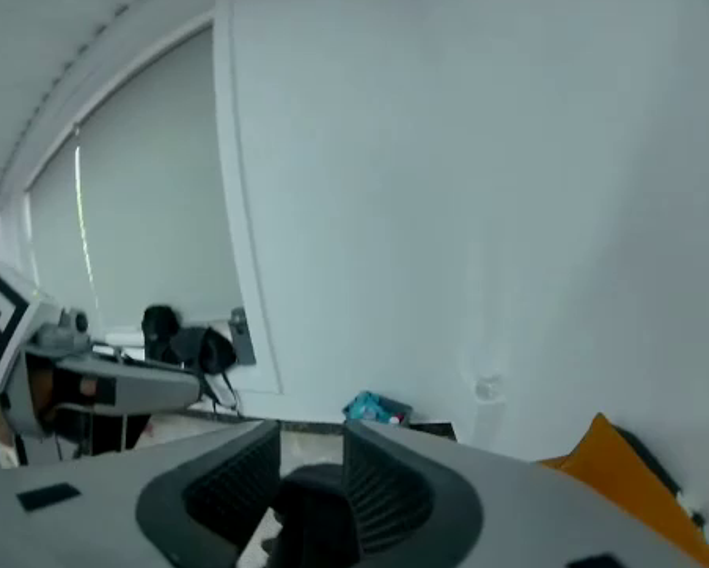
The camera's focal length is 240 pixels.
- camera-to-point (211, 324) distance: 47.9 in.
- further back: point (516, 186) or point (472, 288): Point (472, 288).
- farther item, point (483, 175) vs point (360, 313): Point (360, 313).
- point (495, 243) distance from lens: 30.2 in.
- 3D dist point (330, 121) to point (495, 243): 29.0 in.
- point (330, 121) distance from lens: 32.2 in.
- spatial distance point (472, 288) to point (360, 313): 17.6 in.
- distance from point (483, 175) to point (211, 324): 58.4 in.
